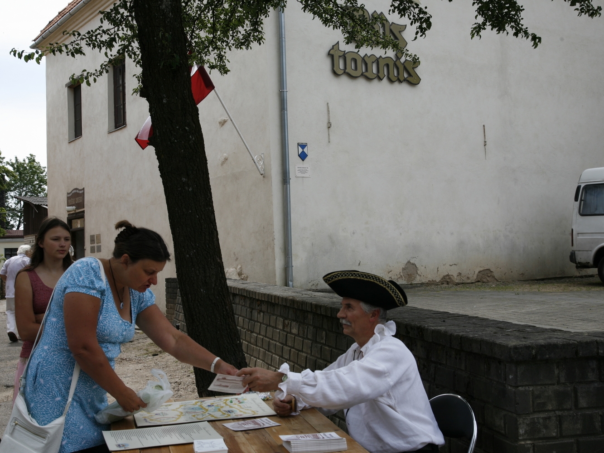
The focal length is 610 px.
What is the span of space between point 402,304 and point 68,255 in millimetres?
2641

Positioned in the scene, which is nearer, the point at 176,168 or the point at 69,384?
the point at 69,384

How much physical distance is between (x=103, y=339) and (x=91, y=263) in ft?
1.10

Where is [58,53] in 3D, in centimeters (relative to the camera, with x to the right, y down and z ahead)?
(-820, -581, 2050)

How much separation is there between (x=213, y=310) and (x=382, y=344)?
2.14 metres

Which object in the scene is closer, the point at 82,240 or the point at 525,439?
the point at 525,439

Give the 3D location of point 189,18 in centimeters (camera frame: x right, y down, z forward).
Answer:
(-129, -239, 702)

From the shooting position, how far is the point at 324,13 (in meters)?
7.60

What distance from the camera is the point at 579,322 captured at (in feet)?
25.9

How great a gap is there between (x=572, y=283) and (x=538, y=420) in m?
11.9

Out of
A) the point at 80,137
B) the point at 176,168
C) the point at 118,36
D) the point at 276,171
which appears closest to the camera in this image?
the point at 176,168

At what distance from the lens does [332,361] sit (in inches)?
216

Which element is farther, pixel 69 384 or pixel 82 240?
pixel 82 240

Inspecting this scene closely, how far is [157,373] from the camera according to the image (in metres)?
2.73

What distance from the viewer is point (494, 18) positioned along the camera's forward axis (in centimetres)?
650

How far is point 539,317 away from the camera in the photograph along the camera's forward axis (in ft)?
27.7

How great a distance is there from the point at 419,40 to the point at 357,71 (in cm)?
191

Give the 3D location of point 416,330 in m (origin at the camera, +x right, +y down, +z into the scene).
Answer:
(0.74, 0.67, 3.98)

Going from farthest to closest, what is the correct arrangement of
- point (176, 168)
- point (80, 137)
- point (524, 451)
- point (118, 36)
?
point (80, 137)
point (118, 36)
point (176, 168)
point (524, 451)

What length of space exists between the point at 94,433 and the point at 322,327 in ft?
11.2

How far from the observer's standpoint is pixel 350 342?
512 centimetres

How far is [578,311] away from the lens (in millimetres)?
9080

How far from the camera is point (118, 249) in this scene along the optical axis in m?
2.80
